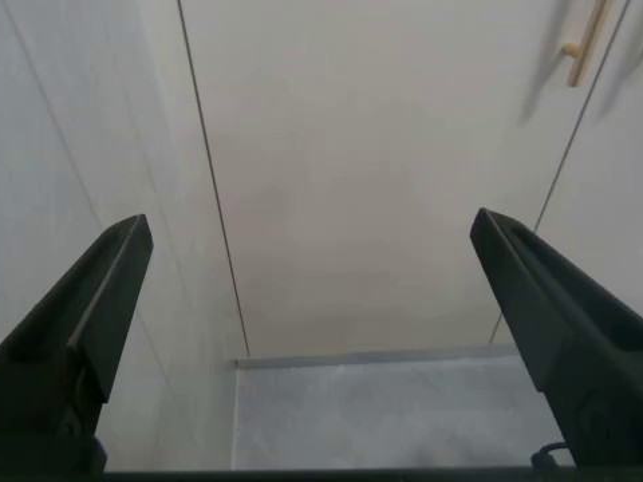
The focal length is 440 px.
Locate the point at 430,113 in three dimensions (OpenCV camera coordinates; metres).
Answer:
(0.123, -0.145, 0.510)

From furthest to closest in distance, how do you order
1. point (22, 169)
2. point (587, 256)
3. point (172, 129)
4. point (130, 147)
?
1. point (587, 256)
2. point (172, 129)
3. point (130, 147)
4. point (22, 169)

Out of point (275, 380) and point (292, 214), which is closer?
point (292, 214)

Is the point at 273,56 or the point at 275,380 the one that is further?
the point at 275,380

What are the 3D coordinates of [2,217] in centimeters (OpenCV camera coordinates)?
(-15.1, -1.1, 19.2)

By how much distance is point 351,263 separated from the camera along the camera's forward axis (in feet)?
2.164

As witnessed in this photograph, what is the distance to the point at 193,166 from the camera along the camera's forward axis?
1.737 ft

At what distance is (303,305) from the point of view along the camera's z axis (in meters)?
0.725

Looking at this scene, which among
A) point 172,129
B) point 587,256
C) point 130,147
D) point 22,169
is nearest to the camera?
point 22,169

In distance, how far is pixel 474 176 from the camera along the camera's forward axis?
0.571 meters

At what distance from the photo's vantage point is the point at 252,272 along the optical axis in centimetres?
65.1

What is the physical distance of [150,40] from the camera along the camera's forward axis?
42.6cm

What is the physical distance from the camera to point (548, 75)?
491 millimetres

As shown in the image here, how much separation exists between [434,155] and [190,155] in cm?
29.6

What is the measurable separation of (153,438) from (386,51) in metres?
0.435

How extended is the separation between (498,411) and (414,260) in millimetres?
330

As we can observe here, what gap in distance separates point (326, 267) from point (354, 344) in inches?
8.36

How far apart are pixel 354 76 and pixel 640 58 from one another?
0.978 feet

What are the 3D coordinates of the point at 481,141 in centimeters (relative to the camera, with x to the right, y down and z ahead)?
(18.9, -11.9, 54.0)

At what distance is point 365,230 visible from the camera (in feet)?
2.029

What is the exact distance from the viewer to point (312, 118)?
19.65 inches

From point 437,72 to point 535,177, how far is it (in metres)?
0.206

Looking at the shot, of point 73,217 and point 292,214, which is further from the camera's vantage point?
point 292,214
